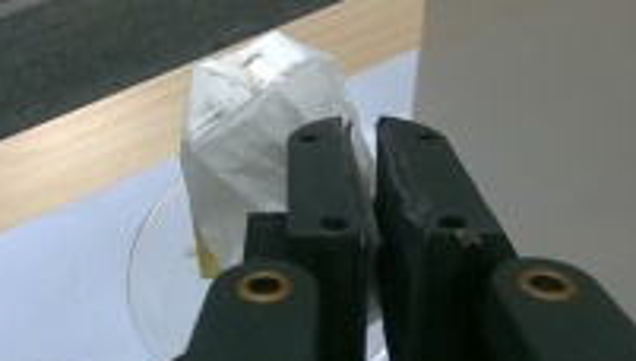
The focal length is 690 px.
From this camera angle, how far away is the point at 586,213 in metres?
0.195

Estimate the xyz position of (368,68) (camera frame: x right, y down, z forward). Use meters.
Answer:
(0.027, -0.060, 0.362)

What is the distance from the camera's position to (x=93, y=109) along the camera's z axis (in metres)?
0.354

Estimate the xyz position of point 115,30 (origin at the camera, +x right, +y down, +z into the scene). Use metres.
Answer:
(-0.425, -0.316, 1.415)

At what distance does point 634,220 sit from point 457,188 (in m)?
0.109

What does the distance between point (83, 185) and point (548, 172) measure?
0.215 m

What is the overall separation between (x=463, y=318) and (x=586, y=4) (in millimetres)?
108

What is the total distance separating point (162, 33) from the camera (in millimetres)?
1407

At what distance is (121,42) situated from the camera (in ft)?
4.564

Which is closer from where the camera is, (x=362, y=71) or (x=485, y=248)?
(x=485, y=248)

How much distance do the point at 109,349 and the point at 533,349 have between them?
0.710 ft

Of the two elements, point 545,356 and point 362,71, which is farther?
point 362,71

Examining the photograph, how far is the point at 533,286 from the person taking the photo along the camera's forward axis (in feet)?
0.239

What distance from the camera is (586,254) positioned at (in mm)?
204

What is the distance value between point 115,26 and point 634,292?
1378mm

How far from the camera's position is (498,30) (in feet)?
0.638

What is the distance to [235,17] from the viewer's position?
1.430 meters

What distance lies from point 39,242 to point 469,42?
18.8 centimetres

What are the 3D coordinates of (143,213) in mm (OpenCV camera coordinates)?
(-73, 14, 289)

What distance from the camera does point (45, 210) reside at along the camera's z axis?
1.036 ft
